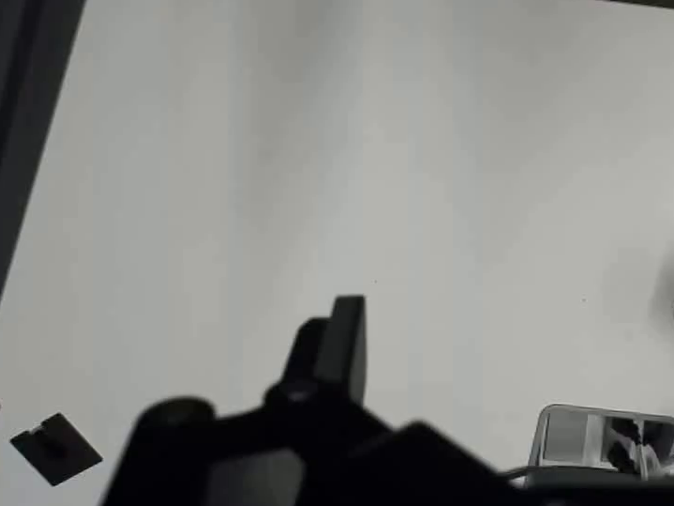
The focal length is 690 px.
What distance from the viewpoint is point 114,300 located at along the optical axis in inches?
29.94

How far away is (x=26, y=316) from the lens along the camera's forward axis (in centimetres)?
78.2

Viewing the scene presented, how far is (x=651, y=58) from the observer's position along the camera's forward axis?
59.1 cm

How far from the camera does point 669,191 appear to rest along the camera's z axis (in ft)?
2.08

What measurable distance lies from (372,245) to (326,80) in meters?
0.17

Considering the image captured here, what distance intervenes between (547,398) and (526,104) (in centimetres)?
32.5

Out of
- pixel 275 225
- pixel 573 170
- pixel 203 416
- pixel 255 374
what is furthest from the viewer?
pixel 255 374

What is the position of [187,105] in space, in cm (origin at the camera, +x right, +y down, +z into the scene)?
(-13.9, -13.9, 67.0)

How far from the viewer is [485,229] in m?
0.67

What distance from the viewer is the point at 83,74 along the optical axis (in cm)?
67.1

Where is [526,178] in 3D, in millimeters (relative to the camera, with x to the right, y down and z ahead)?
(183, -72, 649)

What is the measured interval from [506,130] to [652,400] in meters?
0.34

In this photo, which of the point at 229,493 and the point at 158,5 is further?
the point at 158,5

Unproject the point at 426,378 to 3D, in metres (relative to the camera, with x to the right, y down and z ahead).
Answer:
(0.099, 0.137, 0.748)

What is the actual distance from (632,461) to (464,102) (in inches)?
17.46

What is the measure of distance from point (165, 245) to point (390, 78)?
0.29 metres

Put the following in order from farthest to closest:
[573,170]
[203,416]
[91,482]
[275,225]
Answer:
[91,482] → [275,225] → [573,170] → [203,416]

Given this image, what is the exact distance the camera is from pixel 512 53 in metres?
0.61

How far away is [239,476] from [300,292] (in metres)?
0.62

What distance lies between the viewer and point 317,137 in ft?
2.17

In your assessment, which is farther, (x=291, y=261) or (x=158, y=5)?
(x=291, y=261)

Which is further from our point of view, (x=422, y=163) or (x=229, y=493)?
(x=422, y=163)

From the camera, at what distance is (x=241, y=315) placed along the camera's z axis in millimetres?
748
